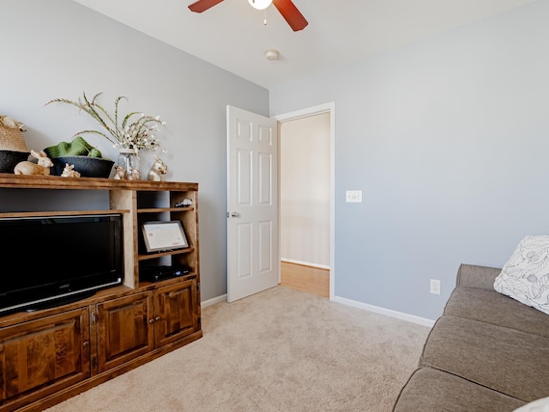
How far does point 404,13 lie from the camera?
7.03 ft

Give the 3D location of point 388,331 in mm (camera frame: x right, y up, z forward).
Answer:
(958, -1055, 2392)

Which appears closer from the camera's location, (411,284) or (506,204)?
(506,204)

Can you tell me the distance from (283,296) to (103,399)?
196cm

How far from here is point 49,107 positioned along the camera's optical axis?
6.39ft

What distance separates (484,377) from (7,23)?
3090mm

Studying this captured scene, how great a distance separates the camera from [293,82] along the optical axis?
3387mm

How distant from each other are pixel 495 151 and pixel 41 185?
119 inches

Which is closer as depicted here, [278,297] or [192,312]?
[192,312]

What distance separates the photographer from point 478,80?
88.2 inches

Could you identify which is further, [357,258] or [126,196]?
[357,258]

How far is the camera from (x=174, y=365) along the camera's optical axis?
1915 millimetres

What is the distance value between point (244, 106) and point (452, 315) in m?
2.84

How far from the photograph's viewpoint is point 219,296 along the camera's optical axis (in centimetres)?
309

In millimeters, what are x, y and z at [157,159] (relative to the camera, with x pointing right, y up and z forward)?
(-996, 395, 2422)

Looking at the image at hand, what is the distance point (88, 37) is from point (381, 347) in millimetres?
3183

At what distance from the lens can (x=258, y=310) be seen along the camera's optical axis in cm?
284

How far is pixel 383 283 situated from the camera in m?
2.75

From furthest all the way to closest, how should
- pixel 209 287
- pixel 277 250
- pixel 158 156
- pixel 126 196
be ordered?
1. pixel 277 250
2. pixel 209 287
3. pixel 158 156
4. pixel 126 196

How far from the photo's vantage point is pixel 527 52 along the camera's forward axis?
2.04 metres

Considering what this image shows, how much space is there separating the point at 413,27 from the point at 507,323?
2231 millimetres

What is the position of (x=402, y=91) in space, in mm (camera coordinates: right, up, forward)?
(1179, 1055, 2613)

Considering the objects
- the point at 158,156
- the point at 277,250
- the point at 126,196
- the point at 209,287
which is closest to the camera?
the point at 126,196
